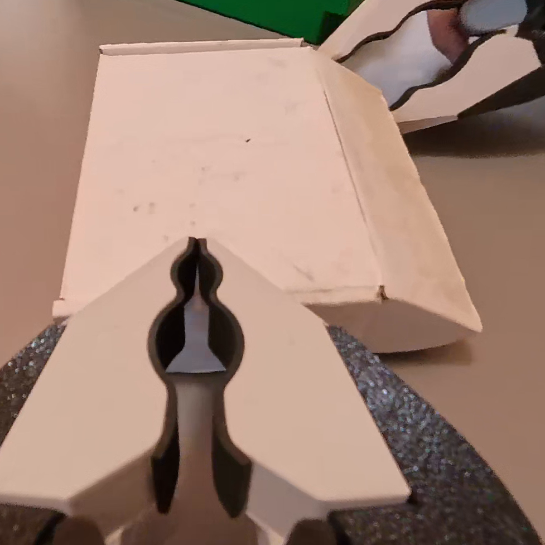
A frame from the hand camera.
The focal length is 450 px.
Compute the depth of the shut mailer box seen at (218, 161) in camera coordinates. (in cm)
17.7 cm
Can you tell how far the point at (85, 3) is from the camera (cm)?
35.8 cm
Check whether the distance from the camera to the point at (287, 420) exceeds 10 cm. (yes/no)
no
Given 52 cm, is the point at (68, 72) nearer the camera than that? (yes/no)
yes
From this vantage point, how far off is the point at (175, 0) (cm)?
37.1 cm
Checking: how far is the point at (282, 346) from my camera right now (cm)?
9.3 cm
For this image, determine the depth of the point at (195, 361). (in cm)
16.6 cm
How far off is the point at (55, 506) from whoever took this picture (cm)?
5.7 cm
